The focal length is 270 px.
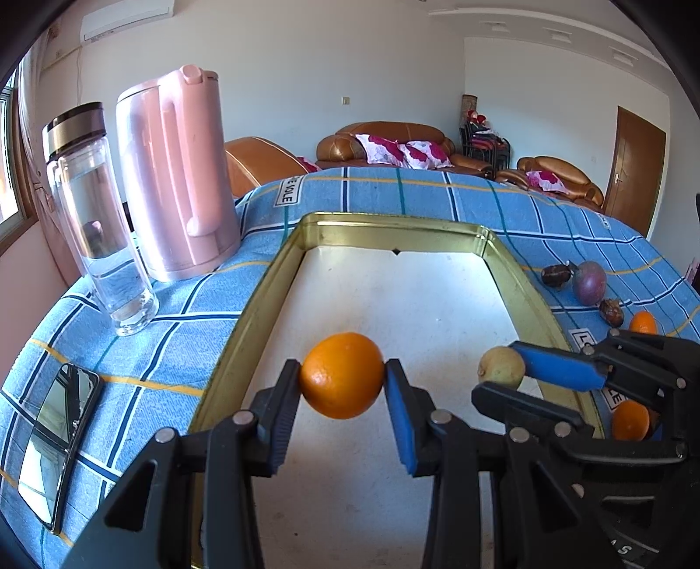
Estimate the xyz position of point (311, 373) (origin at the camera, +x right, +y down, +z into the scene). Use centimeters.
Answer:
(-1.3, 3.0, 10.4)

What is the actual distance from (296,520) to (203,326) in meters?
0.17

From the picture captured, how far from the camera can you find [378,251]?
0.28 meters

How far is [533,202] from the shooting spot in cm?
33.6

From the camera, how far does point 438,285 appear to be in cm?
23.5

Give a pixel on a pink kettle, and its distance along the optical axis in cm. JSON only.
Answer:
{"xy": [175, 175], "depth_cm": 19.8}

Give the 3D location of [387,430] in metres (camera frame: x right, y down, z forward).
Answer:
(0.025, 0.073, 0.136)

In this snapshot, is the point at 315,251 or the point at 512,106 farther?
the point at 512,106

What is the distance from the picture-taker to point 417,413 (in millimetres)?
80

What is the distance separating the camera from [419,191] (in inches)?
13.70

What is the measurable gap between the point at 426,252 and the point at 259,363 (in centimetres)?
20.2

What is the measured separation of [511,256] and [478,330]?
0.238 ft

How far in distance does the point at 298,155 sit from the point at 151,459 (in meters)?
2.72

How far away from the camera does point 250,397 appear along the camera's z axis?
0.15 m

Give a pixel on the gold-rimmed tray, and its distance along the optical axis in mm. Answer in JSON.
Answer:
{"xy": [266, 307], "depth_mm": 183}

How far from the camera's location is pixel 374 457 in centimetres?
12.4

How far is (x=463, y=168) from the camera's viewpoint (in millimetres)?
2677

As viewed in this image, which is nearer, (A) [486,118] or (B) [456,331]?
(B) [456,331]

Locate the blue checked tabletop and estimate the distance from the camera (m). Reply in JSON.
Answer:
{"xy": [393, 193], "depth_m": 0.345}

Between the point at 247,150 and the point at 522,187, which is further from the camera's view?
the point at 522,187
